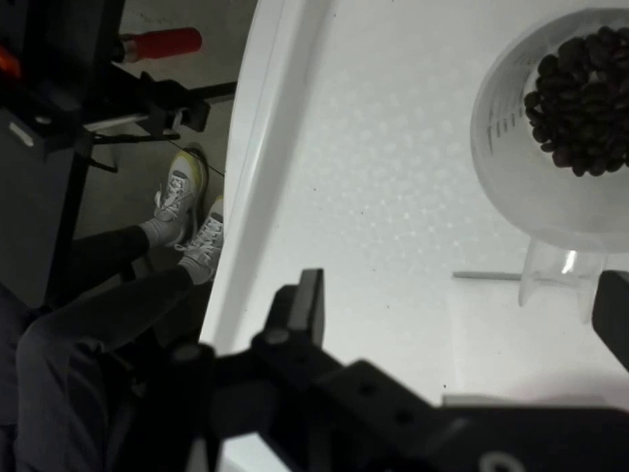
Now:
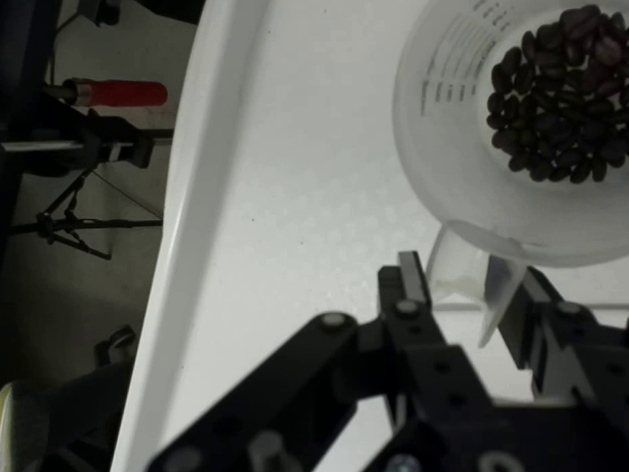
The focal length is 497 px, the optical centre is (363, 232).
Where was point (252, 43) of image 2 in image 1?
[317, 27]
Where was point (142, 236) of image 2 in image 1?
[146, 148]
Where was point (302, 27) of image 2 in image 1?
[368, 14]
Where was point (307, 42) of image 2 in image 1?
[373, 30]
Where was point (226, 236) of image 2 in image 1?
[287, 202]
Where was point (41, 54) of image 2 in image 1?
[109, 35]
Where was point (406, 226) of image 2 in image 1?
[461, 206]
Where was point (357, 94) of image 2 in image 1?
[421, 84]
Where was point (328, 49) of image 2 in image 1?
[393, 39]
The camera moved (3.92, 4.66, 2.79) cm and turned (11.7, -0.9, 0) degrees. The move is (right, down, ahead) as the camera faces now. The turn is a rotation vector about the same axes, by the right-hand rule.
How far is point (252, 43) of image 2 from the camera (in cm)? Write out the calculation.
In image 1: (317, 27)
Lens distortion: small
Corrected for the turn = (317, 27) rotated by (-11.7, 0.9, 0) degrees = (327, 138)
Disparity in y = 138 - 43 = 95 px
Pixels from centre = 138 - 232 = -94 px
Depth = (focal length * move down - pixels from centre * move ahead) / disparity = (497 * 4.66 - (-94) * 2.79) / 95 = (2316.02 - (-262.26)) / 95 = 2578.28 / 95 = 27.1 cm
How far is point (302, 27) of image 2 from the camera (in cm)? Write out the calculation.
In image 1: (368, 14)
Lens distortion: small
Corrected for the turn = (368, 14) rotated by (-11.7, 0.9, 0) degrees = (375, 126)
Disparity in y = 126 - 27 = 99 px
Pixels from centre = 126 - 232 = -106 px
Depth = (focal length * move down - pixels from centre * move ahead) / disparity = (497 * 4.66 - (-106) * 2.79) / 99 = (2316.02 - (-295.74)) / 99 = 2611.76 / 99 = 26.4 cm
